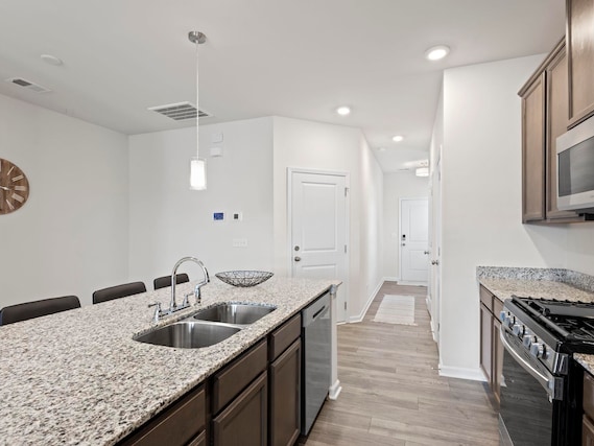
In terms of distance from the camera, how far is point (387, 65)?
111 inches

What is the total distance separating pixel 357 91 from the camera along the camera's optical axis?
338 centimetres

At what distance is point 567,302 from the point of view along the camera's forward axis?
5.94 feet

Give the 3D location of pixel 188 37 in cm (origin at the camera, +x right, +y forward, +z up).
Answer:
(-82, 241, 140)

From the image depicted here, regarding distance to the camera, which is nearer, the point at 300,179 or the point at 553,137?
the point at 553,137

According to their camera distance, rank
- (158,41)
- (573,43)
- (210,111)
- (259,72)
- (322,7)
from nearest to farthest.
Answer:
(573,43)
(322,7)
(158,41)
(259,72)
(210,111)

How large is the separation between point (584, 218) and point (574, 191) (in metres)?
0.29

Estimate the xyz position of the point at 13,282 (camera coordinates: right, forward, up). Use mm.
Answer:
(-3148, 3566, -660)

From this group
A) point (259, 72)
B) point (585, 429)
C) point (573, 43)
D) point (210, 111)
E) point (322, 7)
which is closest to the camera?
point (585, 429)

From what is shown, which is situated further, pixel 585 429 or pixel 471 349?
pixel 471 349

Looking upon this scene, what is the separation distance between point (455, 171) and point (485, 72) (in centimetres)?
89

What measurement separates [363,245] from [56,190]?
14.1ft

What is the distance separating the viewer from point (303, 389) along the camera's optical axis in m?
2.02

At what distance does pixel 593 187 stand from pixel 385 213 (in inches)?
263

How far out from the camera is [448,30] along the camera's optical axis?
232 centimetres

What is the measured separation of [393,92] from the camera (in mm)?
3380

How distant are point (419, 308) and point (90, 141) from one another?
18.4 feet

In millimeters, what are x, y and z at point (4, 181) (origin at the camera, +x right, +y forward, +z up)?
(-3190, 3511, 456)

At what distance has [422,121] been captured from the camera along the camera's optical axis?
14.1ft

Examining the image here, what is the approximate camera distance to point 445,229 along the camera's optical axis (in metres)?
2.92

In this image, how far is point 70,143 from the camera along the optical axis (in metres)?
4.19

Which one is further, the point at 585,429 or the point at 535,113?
the point at 535,113

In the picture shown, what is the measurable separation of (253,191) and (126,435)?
145 inches
